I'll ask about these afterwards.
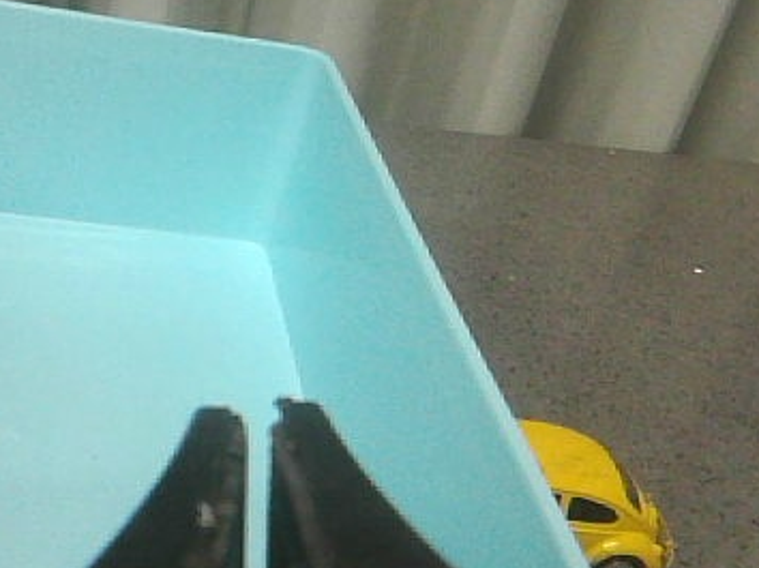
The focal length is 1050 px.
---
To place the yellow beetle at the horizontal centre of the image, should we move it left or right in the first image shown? left
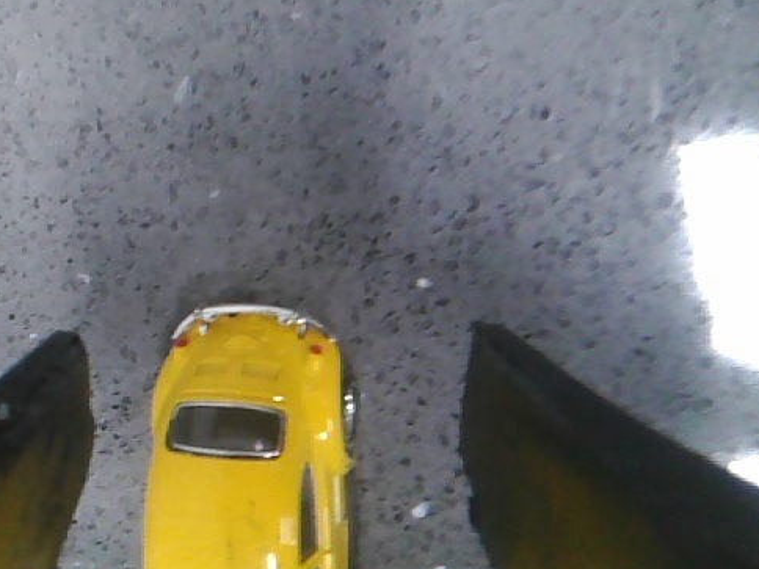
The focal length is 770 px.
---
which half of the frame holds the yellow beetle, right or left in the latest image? left
